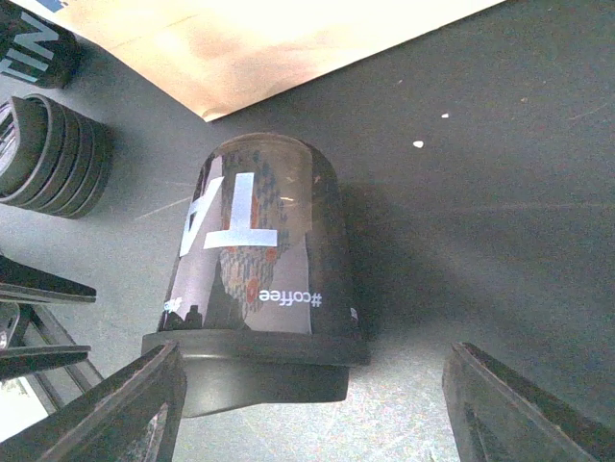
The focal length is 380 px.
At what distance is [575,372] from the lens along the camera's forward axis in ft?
0.446

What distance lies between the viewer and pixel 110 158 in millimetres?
311

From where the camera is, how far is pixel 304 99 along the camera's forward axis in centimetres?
22.1

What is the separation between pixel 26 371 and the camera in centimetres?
12.2

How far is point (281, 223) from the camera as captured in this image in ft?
0.431

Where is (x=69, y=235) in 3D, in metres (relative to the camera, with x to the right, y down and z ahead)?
(-0.204, 0.003, 0.325)

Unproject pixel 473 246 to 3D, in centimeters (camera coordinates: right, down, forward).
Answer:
(7.3, 0.6, 16.1)

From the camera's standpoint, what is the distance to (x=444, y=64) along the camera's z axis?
18.1cm

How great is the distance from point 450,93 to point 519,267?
0.281 feet

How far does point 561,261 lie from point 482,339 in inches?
1.69

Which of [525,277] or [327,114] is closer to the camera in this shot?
[525,277]

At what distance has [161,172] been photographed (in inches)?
10.83

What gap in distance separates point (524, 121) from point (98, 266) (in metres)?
0.300

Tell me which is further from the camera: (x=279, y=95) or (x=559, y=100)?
(x=279, y=95)

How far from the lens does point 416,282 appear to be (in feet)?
0.559

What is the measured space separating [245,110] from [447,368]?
20.1 cm

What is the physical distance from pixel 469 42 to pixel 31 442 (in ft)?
0.682

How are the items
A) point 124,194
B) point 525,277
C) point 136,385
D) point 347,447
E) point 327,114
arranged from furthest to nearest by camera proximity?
point 124,194
point 327,114
point 347,447
point 525,277
point 136,385

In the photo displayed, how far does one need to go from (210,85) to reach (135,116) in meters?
0.123

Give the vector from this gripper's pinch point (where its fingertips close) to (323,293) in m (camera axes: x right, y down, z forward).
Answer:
(0.004, -0.013, 0.030)

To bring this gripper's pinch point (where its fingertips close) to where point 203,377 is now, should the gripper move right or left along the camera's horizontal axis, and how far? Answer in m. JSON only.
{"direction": "left", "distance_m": 0.033}

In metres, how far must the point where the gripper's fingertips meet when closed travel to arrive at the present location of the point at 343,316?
0.034

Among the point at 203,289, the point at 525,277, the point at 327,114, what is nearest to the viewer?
the point at 203,289

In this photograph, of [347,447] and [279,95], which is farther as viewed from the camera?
[279,95]

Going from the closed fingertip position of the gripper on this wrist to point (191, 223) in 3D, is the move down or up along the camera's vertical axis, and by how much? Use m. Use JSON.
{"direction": "up", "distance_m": 0.036}

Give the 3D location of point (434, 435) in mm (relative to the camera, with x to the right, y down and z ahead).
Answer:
(55, 85, 156)

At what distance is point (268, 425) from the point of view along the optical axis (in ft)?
0.644
